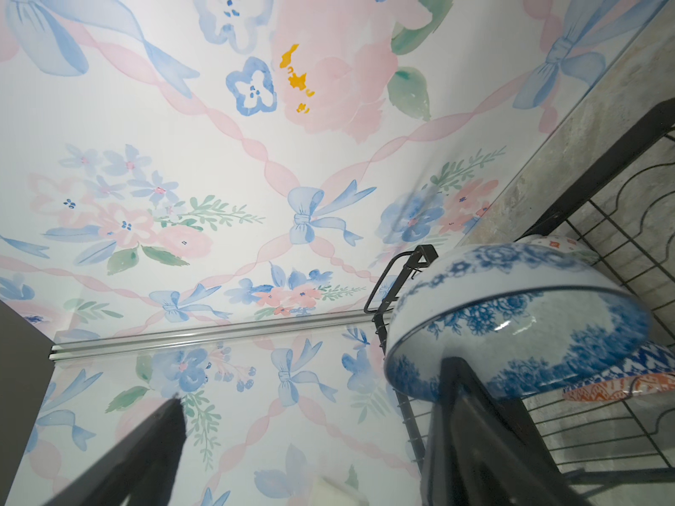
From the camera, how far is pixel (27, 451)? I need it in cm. about 54.0 centimeters
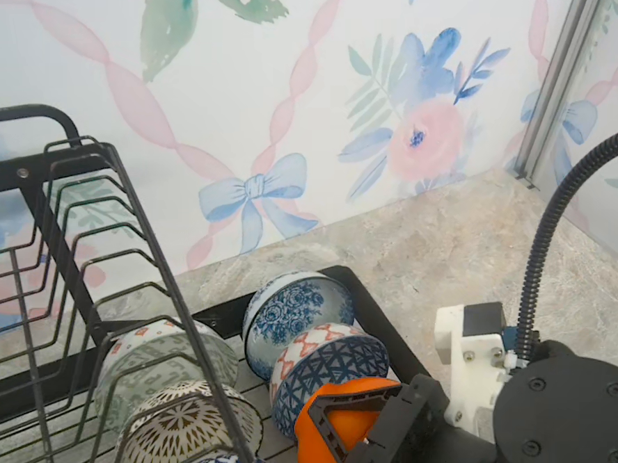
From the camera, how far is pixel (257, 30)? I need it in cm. about 52.3 centimeters
